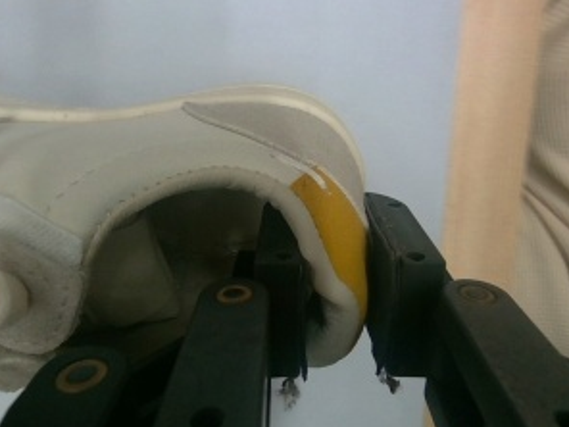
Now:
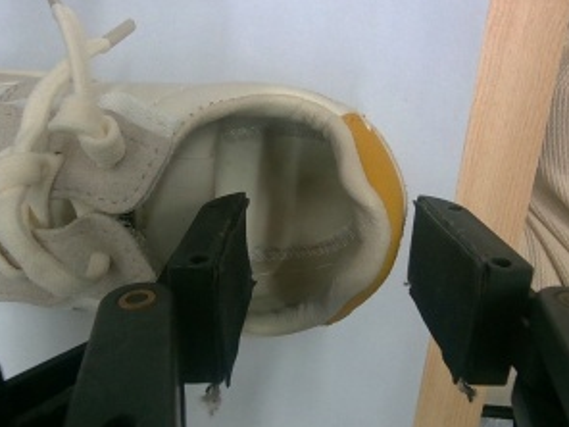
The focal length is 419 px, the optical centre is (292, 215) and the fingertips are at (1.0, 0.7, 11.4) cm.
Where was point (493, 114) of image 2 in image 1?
[480, 91]
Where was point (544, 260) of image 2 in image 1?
[545, 237]
